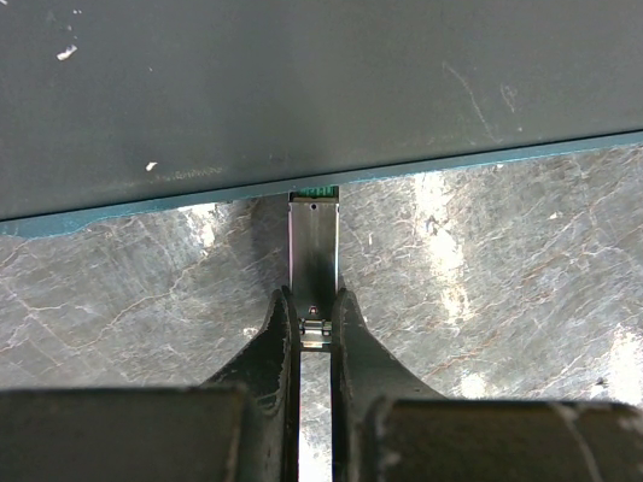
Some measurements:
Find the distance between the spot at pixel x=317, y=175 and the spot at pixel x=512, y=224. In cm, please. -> 8.2 cm
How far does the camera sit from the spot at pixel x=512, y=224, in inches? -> 5.9 in
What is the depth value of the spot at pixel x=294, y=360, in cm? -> 9.4 cm
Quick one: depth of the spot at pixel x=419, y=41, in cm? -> 9.0 cm
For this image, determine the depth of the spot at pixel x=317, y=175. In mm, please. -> 97 mm
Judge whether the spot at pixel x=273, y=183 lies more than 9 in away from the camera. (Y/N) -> N
